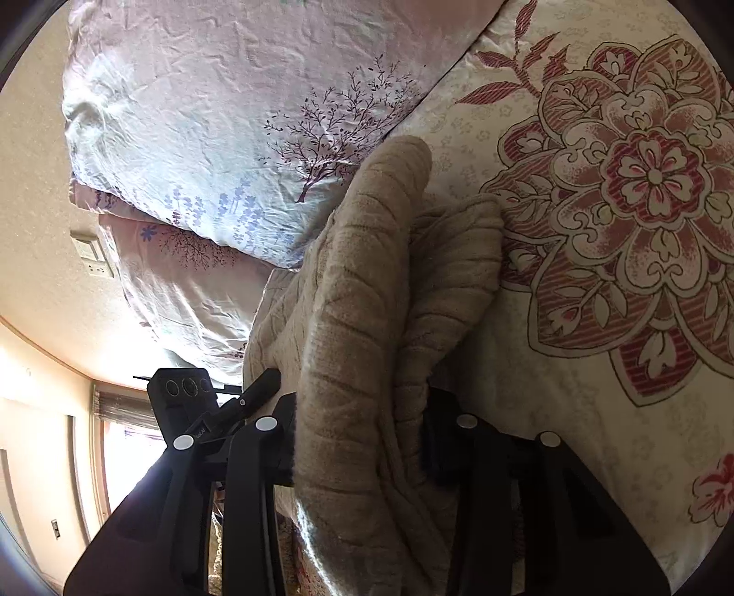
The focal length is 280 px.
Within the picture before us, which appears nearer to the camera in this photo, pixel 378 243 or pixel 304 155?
pixel 378 243

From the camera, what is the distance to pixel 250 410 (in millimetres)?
192

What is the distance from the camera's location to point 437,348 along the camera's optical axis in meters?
0.090

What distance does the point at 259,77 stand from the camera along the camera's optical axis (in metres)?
0.112

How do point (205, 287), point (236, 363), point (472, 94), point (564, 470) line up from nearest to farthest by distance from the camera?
point (564, 470) < point (472, 94) < point (205, 287) < point (236, 363)

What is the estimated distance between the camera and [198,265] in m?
0.314

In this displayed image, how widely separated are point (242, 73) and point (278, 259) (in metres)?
0.221

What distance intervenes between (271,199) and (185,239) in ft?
0.606

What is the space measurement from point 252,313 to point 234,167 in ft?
0.752

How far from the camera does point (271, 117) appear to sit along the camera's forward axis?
0.140 m

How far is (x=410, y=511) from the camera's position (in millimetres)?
65

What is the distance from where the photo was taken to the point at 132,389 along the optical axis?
94.02 inches

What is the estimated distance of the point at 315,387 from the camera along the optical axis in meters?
0.069

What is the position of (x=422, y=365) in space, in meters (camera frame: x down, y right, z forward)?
(0.022, 0.018, 0.087)

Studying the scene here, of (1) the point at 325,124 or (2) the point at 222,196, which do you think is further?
(2) the point at 222,196

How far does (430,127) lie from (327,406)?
16.1cm

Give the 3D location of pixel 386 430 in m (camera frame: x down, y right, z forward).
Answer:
(0.038, 0.006, 0.074)

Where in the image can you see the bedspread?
(620, 229)
